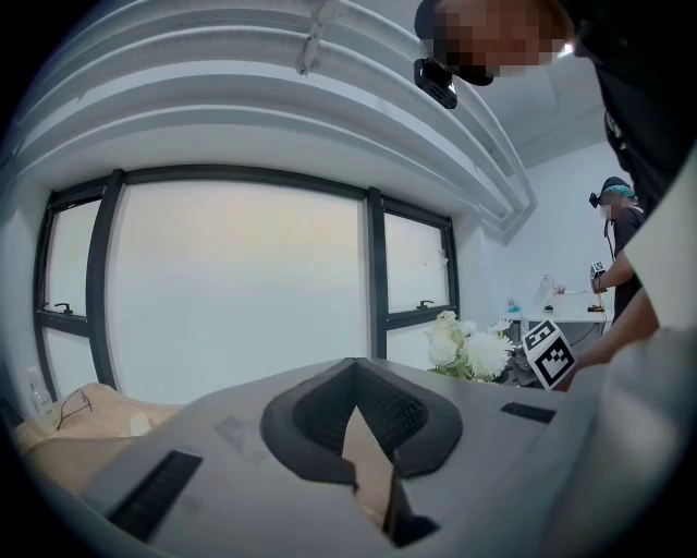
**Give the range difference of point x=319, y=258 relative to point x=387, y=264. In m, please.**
-0.169 meters

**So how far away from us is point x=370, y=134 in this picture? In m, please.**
0.756 meters

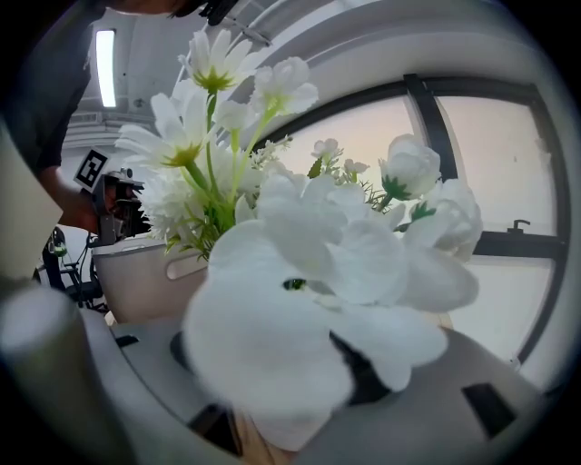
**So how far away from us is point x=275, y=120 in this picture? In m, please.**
0.854 meters

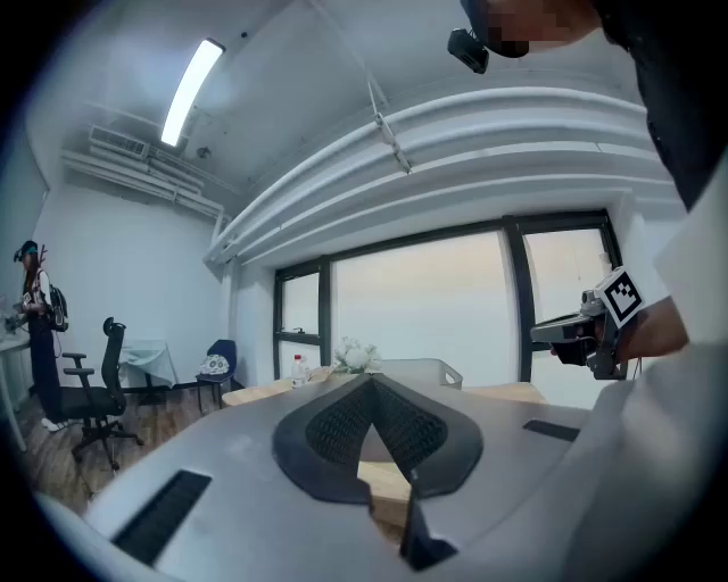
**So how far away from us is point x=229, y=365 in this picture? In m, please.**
1.712 meters

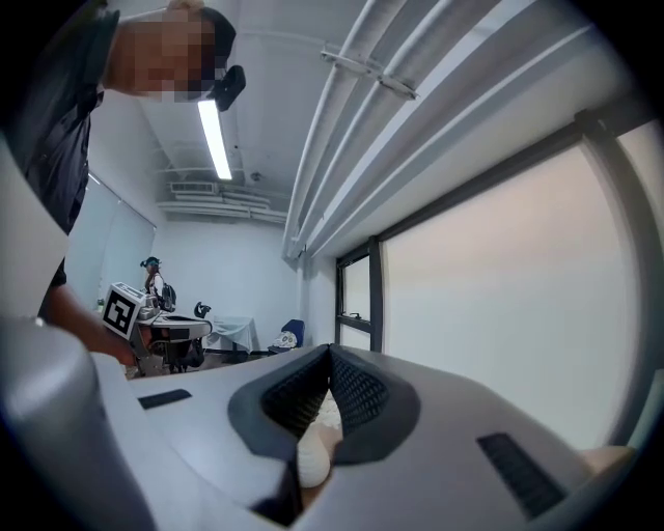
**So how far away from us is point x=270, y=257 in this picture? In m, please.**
2.903 meters

